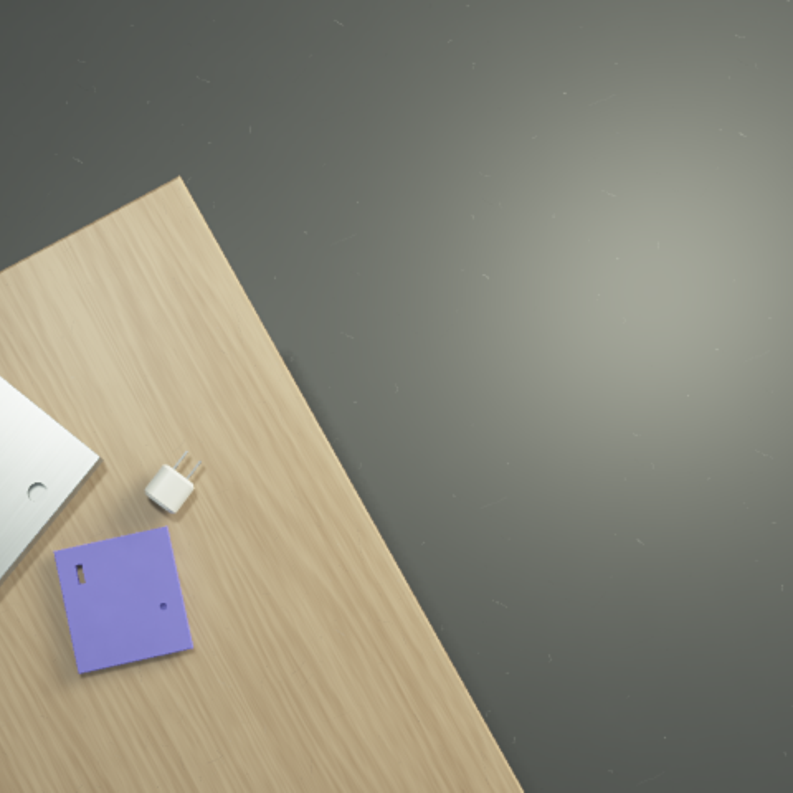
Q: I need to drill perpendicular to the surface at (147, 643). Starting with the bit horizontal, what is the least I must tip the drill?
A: 90 degrees
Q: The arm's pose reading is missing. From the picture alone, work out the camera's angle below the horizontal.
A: 81 degrees
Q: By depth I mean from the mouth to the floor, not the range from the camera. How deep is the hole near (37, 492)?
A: 0.3 inches
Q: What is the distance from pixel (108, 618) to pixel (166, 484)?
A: 4.3 inches
